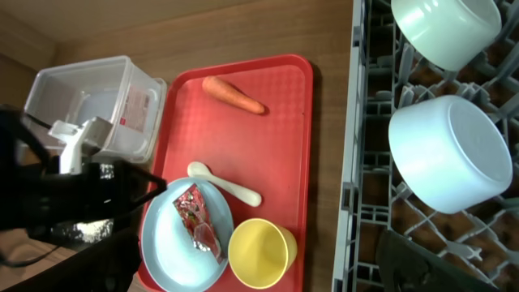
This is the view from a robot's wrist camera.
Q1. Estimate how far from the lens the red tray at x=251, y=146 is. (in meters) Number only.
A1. 0.441

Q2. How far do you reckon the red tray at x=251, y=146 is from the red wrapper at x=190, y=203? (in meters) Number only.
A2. 0.142

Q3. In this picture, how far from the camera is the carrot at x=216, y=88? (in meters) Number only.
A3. 0.462

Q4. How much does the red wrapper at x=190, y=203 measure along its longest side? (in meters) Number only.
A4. 0.130

